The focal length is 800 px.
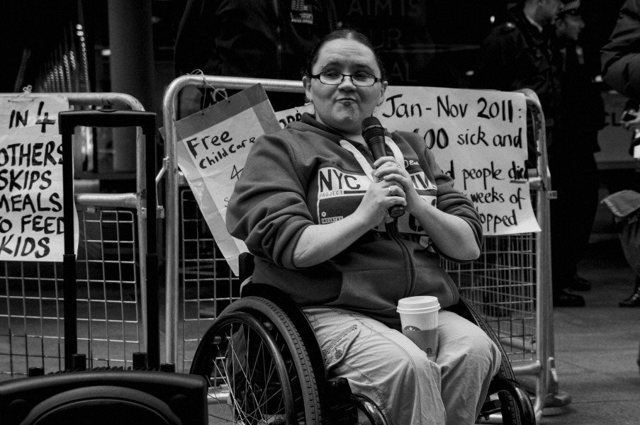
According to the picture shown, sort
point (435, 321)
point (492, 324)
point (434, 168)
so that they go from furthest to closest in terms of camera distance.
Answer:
point (492, 324)
point (434, 168)
point (435, 321)

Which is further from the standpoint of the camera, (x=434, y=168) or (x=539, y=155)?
(x=539, y=155)

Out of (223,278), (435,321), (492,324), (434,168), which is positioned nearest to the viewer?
(435,321)

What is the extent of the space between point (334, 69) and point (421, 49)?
5.22 m

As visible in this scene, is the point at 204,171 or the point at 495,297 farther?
the point at 495,297

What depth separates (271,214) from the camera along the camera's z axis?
235cm

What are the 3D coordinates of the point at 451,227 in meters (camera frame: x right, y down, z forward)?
(0.40, 0.05, 2.46)

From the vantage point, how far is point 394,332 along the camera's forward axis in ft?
7.55

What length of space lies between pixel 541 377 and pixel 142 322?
1.74 metres

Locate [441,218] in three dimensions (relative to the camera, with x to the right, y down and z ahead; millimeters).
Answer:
(369, 18, 2434)

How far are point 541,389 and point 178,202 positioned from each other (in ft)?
5.94

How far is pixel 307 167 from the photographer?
8.11 ft

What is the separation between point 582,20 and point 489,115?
277cm

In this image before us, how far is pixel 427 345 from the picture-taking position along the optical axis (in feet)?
7.54

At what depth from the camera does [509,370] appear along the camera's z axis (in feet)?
7.93

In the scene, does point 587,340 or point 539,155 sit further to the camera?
point 587,340

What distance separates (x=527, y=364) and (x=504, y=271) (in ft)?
1.42

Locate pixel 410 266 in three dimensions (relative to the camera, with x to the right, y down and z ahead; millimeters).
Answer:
(276, 165, 2436)

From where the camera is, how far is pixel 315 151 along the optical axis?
2.52 m

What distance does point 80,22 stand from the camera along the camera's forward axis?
764cm

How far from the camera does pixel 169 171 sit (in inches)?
121

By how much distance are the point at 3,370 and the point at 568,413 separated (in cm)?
285

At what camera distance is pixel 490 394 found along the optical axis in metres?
2.46
